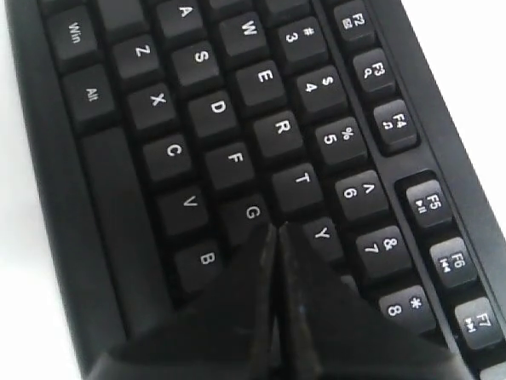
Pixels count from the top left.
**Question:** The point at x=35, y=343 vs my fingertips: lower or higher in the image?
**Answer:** The point at x=35, y=343 is lower in the image.

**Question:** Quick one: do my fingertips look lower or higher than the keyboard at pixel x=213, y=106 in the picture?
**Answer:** In the picture, the fingertips appear lower than the keyboard at pixel x=213, y=106.

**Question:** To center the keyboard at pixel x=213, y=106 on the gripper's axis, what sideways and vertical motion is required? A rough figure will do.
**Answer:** Move the gripper 2 cm left and 4 cm up.

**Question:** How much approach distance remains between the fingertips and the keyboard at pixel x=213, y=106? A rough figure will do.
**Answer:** Around 4 cm to go.

